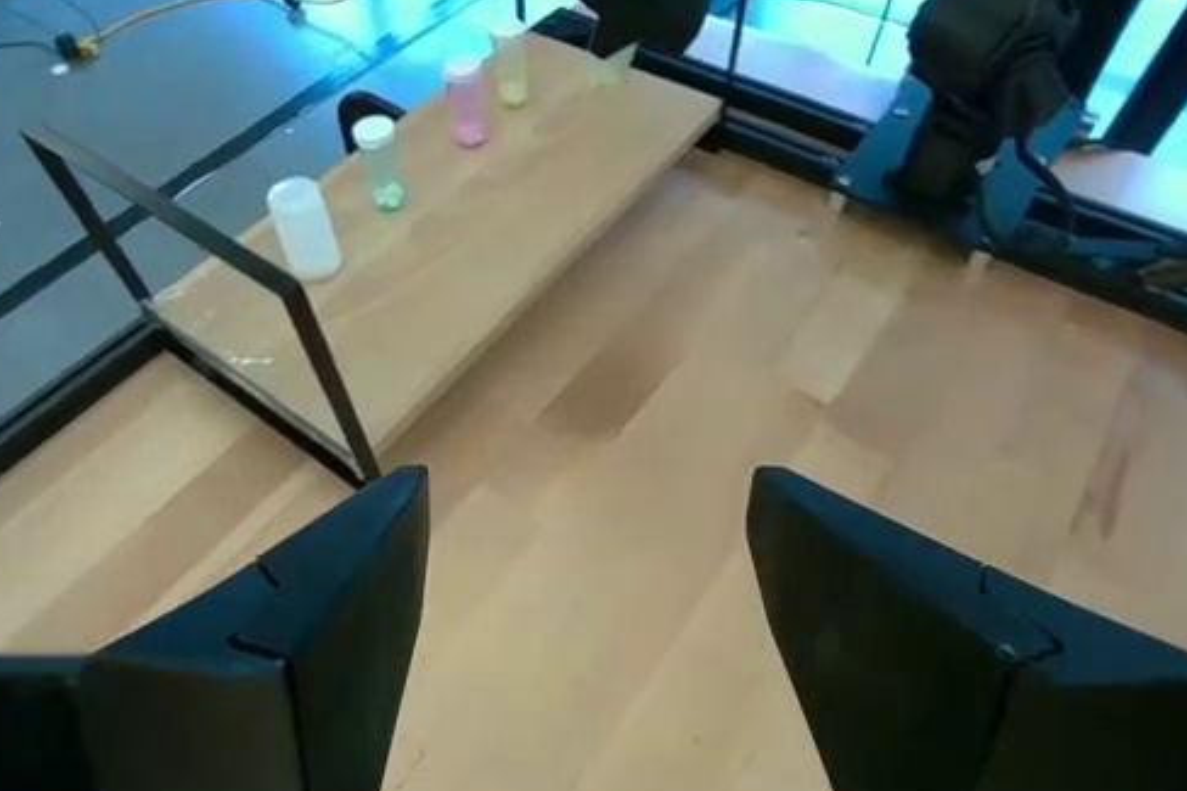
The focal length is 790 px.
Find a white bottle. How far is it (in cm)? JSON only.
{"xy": [305, 232], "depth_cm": 48.2}
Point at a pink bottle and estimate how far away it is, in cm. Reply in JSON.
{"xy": [463, 69], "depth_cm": 56.1}
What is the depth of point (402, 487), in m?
0.098
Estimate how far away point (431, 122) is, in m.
0.604
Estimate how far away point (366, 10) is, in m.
2.514
